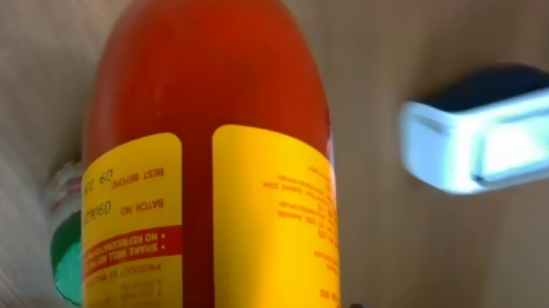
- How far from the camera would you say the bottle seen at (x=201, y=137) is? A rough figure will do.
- Close to 3 in.
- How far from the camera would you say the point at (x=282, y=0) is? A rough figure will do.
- Close to 12 in.
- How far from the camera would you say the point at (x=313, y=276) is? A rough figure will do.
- Close to 3 in.
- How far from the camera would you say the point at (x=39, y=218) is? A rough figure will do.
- Close to 12 in.
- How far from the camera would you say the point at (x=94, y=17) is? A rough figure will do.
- Close to 10 in.
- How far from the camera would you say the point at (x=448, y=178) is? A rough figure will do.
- Close to 16 in.
